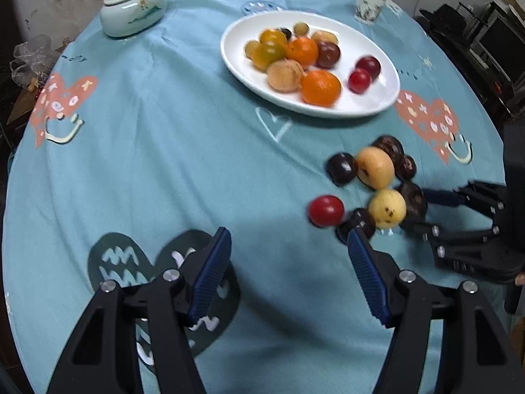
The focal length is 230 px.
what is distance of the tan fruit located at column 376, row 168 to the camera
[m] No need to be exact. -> 0.21
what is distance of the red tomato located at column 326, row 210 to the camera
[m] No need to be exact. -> 0.19
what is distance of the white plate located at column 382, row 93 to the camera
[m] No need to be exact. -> 0.29
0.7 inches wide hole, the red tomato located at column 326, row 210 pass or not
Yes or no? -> no
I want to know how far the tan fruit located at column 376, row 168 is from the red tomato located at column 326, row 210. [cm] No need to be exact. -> 6
